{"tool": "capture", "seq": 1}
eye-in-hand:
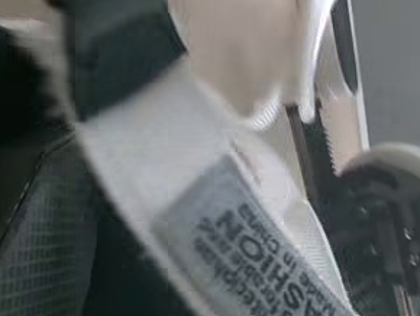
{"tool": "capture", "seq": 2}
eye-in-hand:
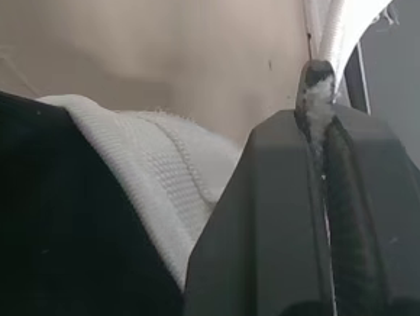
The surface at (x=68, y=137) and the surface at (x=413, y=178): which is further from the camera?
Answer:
It would be the surface at (x=68, y=137).
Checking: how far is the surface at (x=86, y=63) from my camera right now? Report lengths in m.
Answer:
The camera is 0.171 meters from the surface at (x=86, y=63).
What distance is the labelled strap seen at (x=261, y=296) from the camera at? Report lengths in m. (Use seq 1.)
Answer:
Approximately 0.073 meters.
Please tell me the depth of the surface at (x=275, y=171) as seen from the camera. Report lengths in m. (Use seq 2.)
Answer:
I'd say 0.069 meters.
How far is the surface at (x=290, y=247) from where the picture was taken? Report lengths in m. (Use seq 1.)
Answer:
0.076 meters, roughly.
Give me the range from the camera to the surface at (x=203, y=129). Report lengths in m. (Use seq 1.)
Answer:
The surface at (x=203, y=129) sits about 0.083 meters away.
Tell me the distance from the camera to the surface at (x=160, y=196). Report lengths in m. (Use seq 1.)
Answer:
The depth is 0.075 meters.
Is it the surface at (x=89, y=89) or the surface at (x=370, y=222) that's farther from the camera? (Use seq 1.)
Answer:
The more distant is the surface at (x=370, y=222).
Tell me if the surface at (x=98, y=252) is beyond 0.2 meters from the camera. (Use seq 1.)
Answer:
nope
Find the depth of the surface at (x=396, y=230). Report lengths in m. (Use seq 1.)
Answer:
It's 0.220 meters away.
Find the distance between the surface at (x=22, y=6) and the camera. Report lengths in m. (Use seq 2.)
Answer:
Estimated at 0.149 meters.
